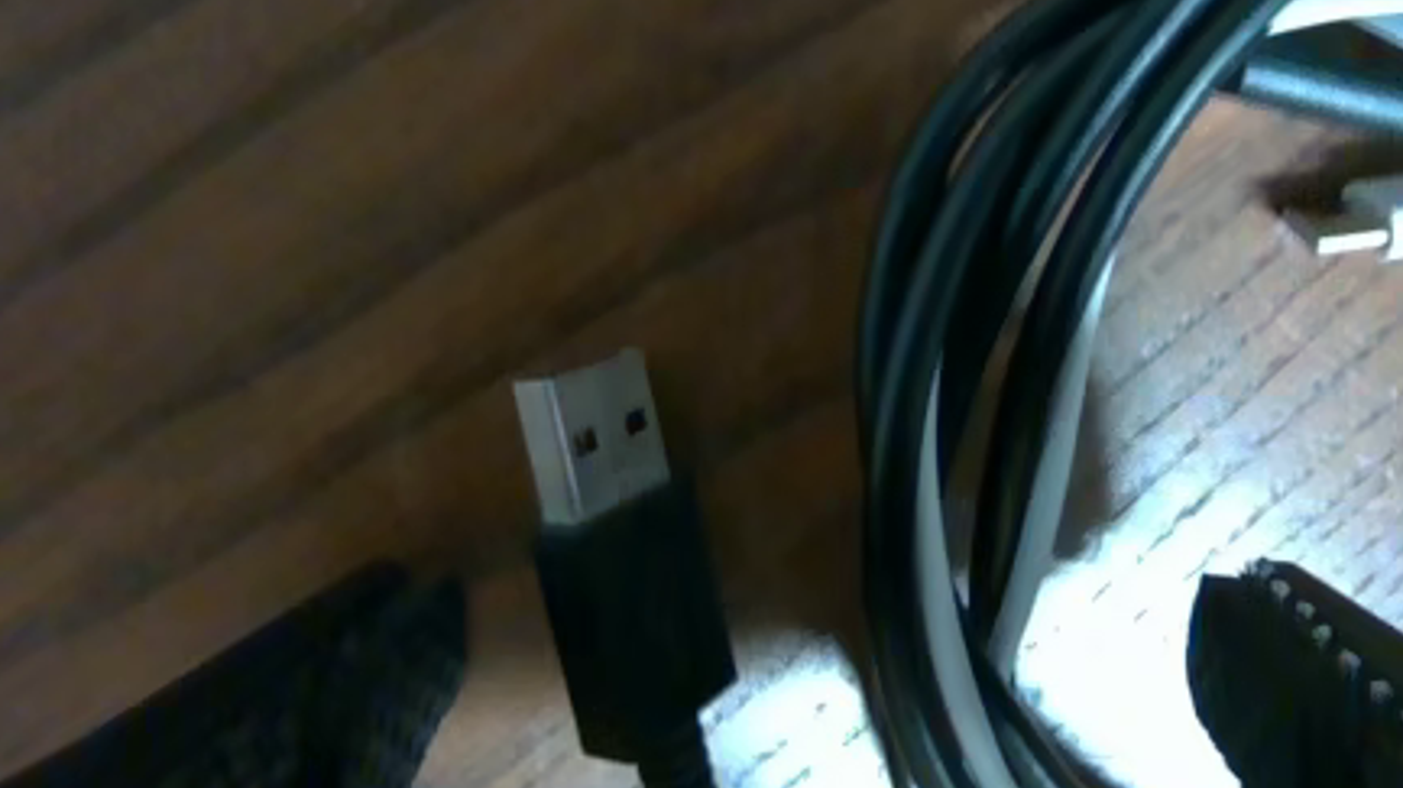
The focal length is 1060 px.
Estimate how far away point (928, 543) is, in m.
0.090
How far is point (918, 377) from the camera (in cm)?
8.6
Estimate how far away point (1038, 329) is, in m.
0.087
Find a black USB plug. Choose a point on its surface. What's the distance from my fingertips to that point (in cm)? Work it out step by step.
Where the fingertips would meet: at (823, 627), depth ~ 9.5 cm
Black USB plug: at (626, 578), depth ~ 9.1 cm
Ahead = object depth - fingertip depth = 9.1 - 9.5 = -0.4 cm
Right of the fingertips ~ -1.7 cm
Down from the fingertips ~ -0.6 cm
Total distance = sqrt(ahead**2 + right**2 + down**2) = sqrt((-0.4)**2 + (-1.7)**2 + (-0.6)**2) = 1.8 cm
